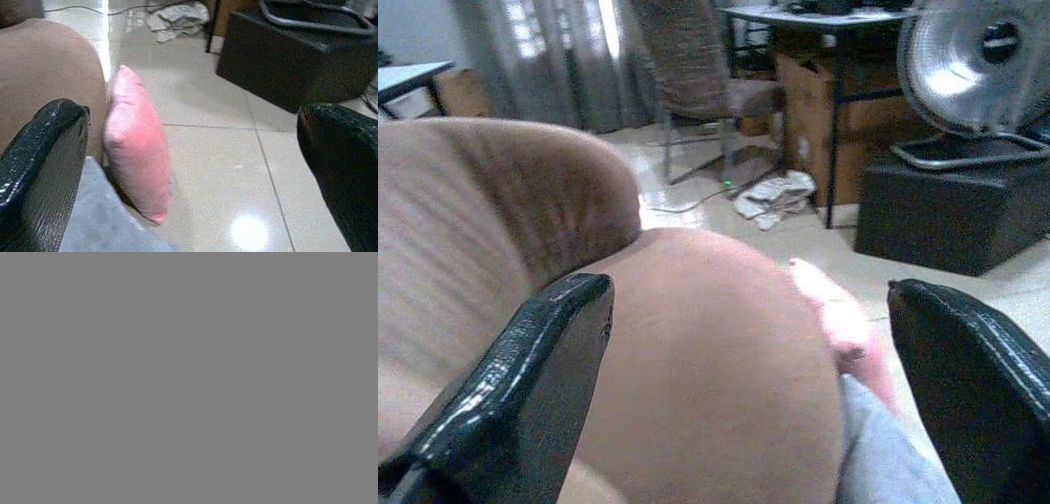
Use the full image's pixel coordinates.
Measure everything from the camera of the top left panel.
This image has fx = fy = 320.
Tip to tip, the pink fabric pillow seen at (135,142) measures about 401 millimeters.
